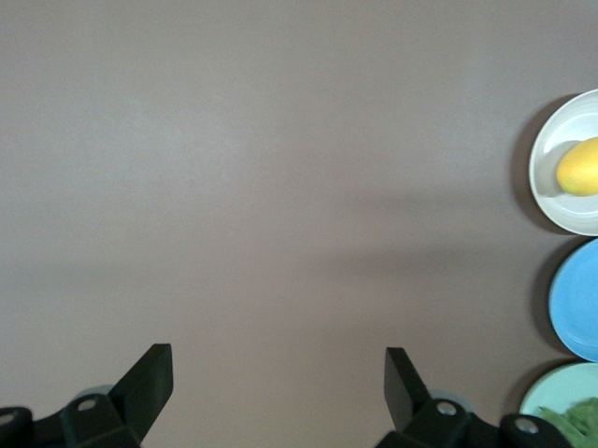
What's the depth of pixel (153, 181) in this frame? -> 50.3 centimetres.
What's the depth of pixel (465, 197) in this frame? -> 51.3 centimetres.
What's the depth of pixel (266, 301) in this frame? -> 53.2 centimetres.
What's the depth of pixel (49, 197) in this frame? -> 50.5 centimetres.
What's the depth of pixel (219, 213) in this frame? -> 51.2 centimetres.
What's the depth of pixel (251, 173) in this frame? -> 50.4 centimetres.
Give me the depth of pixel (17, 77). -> 48.0 centimetres.
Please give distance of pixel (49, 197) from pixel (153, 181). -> 15.1 centimetres.
